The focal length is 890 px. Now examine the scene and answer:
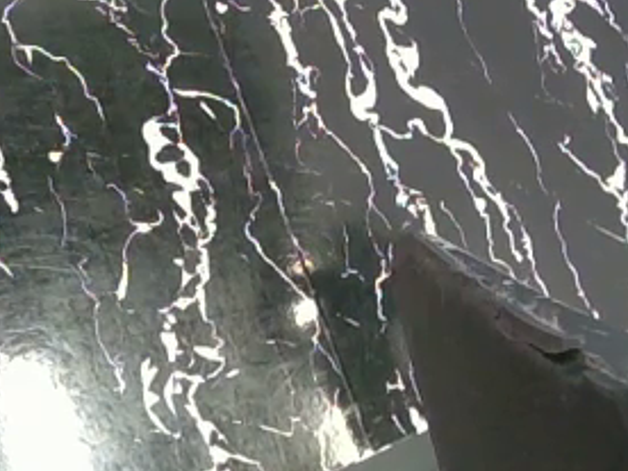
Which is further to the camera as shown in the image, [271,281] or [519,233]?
[519,233]

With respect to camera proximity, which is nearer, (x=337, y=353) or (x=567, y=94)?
(x=337, y=353)

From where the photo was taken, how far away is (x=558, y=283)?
570 mm

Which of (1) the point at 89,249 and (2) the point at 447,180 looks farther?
(2) the point at 447,180

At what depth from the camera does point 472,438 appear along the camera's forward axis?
0.127 metres

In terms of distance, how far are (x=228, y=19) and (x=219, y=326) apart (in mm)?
175

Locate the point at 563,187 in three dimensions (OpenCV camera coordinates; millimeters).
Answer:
(152, -31, 586)

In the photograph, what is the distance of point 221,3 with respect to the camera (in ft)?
1.645

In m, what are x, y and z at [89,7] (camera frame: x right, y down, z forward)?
(-0.121, -0.123, 0.462)

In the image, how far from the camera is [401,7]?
1.840ft

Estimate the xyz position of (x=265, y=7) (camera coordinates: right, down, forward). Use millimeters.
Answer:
(-28, -133, 514)

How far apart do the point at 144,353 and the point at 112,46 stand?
0.164 metres

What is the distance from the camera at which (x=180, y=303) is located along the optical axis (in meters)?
0.452

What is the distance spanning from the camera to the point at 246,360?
1.518 feet

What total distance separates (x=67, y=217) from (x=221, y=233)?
3.28 inches

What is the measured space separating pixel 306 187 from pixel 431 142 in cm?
9.3

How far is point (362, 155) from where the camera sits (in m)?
0.523

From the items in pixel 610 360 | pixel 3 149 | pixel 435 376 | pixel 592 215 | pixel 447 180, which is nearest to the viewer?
pixel 610 360

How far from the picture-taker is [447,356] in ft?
0.448

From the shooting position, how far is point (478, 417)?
12.5 cm

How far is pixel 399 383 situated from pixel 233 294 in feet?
0.343

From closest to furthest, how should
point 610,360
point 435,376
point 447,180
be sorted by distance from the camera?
point 610,360 < point 435,376 < point 447,180

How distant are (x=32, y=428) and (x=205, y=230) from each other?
0.435 feet
